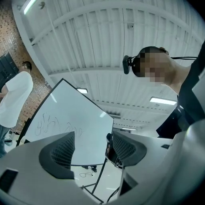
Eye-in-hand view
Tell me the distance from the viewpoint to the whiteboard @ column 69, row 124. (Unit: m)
0.578m
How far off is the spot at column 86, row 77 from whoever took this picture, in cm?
200.0cm
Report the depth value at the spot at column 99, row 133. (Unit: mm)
880mm
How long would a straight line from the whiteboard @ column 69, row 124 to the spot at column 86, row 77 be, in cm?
183.4cm
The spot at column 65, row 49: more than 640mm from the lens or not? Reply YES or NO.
YES
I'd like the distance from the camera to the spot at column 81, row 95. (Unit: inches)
30.8in
